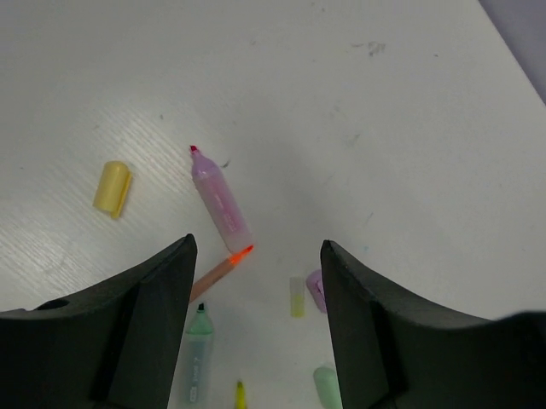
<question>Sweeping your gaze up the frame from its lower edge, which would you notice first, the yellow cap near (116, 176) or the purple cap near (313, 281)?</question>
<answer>the purple cap</answer>
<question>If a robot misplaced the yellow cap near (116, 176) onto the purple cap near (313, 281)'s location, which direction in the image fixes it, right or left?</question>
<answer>left</answer>
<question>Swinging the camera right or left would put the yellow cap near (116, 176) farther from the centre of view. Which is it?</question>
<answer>right</answer>
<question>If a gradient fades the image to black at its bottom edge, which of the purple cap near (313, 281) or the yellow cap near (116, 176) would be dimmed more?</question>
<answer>the purple cap</answer>
